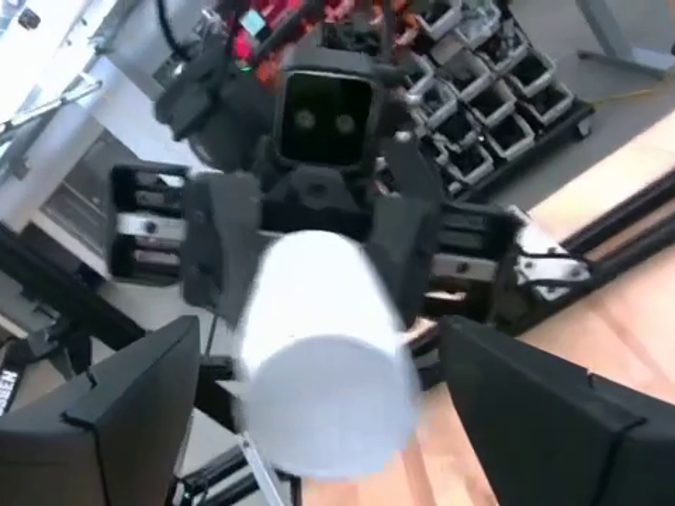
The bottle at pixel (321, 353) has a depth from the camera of 8.2 centimetres.
